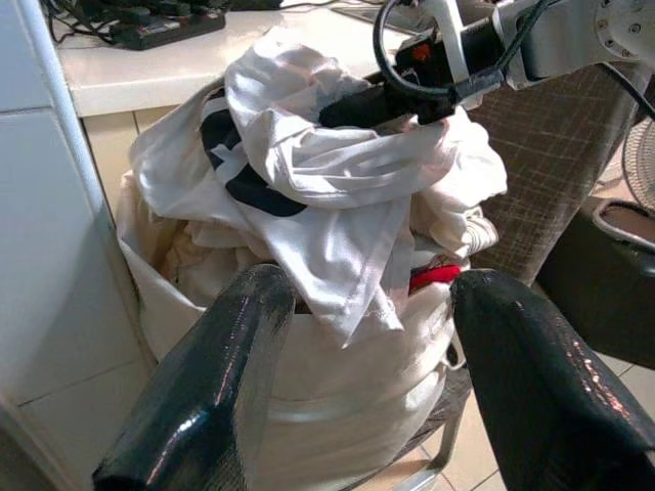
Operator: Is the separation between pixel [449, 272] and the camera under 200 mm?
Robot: no
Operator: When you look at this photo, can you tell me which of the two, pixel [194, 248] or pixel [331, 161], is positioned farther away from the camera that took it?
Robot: pixel [194, 248]
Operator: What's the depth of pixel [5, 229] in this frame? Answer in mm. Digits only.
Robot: 289
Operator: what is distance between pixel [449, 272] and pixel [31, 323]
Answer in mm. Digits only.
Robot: 354
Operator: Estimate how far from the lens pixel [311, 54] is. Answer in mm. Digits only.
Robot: 310
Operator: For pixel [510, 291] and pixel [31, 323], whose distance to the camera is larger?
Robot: pixel [31, 323]
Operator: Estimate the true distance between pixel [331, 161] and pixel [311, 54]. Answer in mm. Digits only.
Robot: 91
